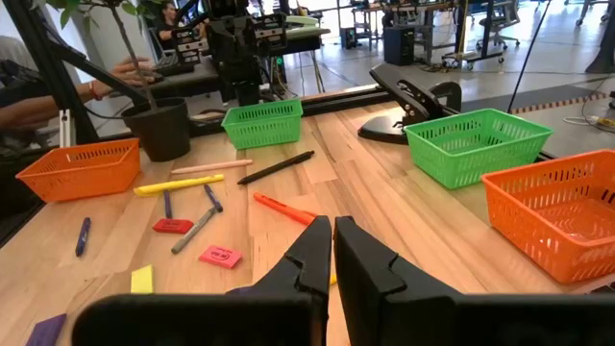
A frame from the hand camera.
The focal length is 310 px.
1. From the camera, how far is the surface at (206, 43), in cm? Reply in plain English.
About 51.0 centimeters from the camera.
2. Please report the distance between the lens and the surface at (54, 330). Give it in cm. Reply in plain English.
28.2 centimeters or so.
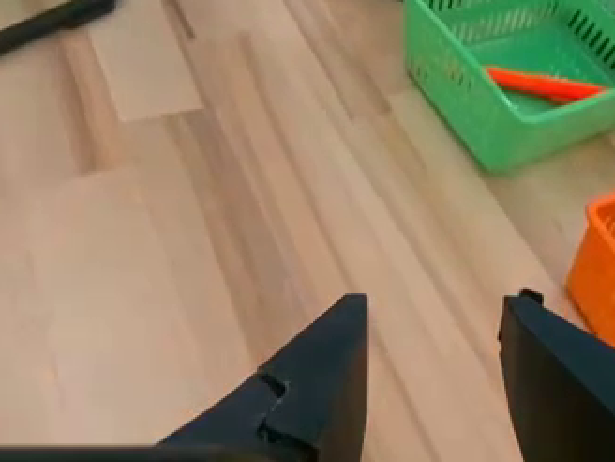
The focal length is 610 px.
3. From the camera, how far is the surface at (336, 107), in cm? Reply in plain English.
About 33.1 centimeters from the camera.
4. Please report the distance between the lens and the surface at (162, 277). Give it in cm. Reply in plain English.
26.7 centimeters or so.
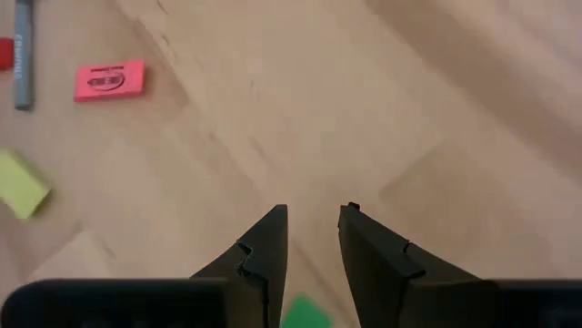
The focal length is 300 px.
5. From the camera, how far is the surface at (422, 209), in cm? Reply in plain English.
About 14.1 centimeters from the camera.
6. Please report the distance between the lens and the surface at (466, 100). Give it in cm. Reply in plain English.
14.7 centimeters or so.
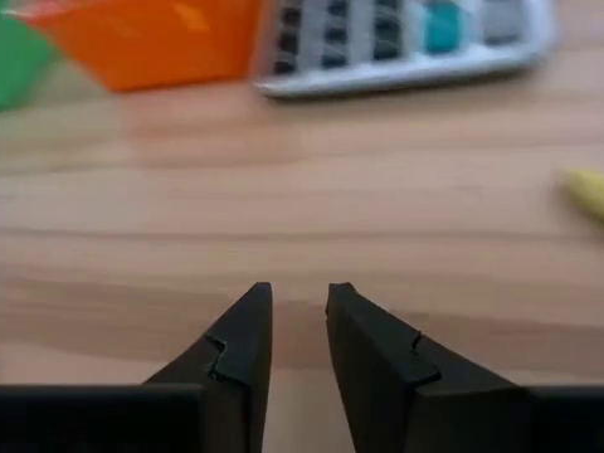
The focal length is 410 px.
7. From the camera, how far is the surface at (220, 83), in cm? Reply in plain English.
About 21.4 centimeters from the camera.
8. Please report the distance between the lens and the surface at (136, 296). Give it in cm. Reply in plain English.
15.1 centimeters or so.
